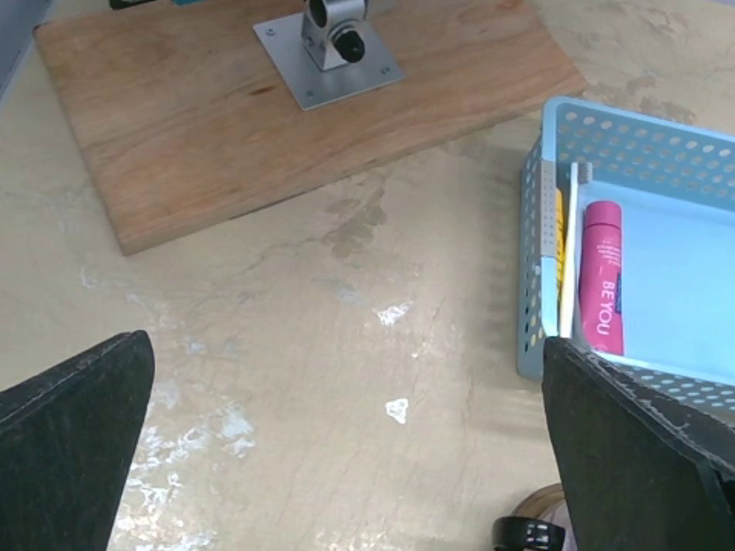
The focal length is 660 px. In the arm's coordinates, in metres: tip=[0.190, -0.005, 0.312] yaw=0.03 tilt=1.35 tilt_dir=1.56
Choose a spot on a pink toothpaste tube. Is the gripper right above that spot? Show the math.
Pink toothpaste tube: at (602, 230)
Going straight down, the gripper lands at: (280, 513)
Gap right in the image ≈ 0.237 m
Gap up in the image ≈ 0.211 m
Image right, in the arm's axes = (cos(yaw), sin(yaw)) = (cos(0.03), sin(0.03)) = (1.000, 0.030)
Image up, in the arm's axes = (-sin(yaw), cos(yaw)) = (-0.030, 1.000)
Move = gap right * image right + gap up * image up = 0.237 * (1.000, 0.030) + 0.211 * (-0.030, 1.000) = (0.231, 0.218) m
Goal = tip + move = (0.190, -0.005) + (0.231, 0.218) = (0.421, 0.213) m
Length of the move = sqrt(0.231^2 + 0.218^2) = 0.318 m
Lined up (within 0.02 m)? 0.318 >= 0.02, so no
